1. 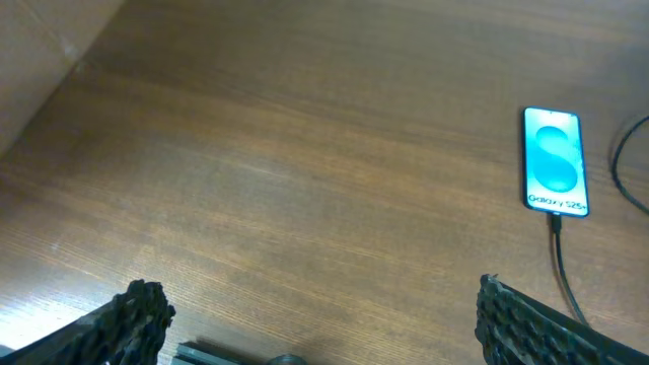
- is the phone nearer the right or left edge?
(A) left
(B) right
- (B)
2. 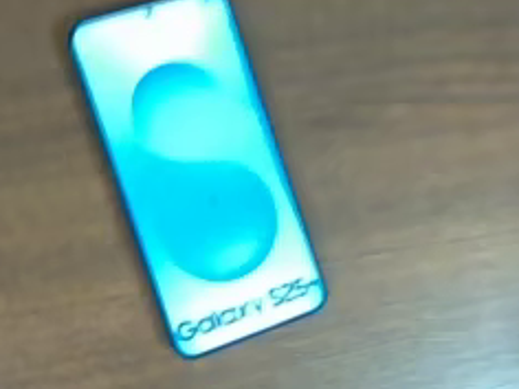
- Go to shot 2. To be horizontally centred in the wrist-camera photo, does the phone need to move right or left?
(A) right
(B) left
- (A)
